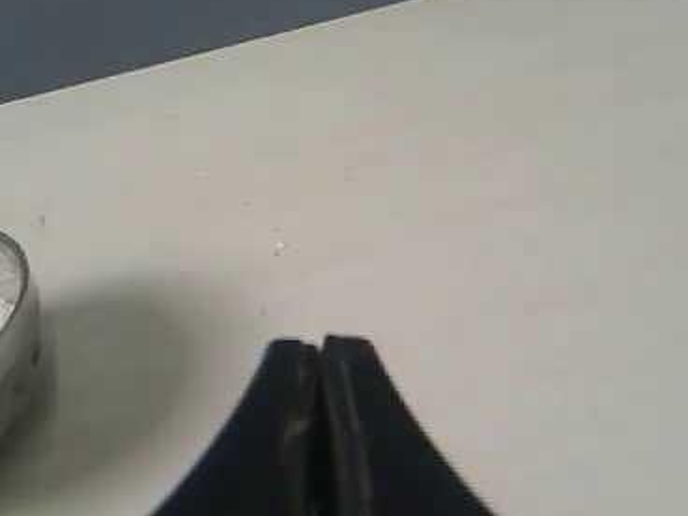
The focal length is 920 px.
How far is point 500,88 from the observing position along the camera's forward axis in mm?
558

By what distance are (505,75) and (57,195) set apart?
0.284m

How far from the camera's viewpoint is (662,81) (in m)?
0.531

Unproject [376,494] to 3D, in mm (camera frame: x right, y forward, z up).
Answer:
(3, 83, -20)

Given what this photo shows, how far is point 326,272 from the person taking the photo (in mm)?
446

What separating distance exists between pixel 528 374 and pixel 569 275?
6.3 cm

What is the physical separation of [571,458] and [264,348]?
0.138 metres

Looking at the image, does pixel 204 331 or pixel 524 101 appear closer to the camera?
pixel 204 331

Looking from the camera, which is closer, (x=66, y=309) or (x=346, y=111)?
(x=66, y=309)

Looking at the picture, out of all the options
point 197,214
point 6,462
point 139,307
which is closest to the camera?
point 6,462

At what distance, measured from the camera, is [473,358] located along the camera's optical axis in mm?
387

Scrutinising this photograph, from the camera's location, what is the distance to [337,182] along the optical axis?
1.664 feet

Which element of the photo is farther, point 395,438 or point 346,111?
point 346,111

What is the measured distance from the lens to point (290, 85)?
60.9 centimetres

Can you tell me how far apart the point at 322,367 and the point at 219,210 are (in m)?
0.403

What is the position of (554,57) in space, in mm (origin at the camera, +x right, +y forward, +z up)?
(134, 578, 127)

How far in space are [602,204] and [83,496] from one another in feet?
0.880

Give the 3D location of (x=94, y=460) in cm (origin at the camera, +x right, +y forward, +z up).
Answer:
(-9.9, 37.7, -8.0)

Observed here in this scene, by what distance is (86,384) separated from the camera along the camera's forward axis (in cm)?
41.3

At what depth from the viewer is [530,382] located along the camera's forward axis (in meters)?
0.372

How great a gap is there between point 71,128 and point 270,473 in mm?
564

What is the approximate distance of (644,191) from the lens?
1.488 ft

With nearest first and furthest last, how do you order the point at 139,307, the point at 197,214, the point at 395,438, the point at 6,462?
the point at 395,438 → the point at 6,462 → the point at 139,307 → the point at 197,214
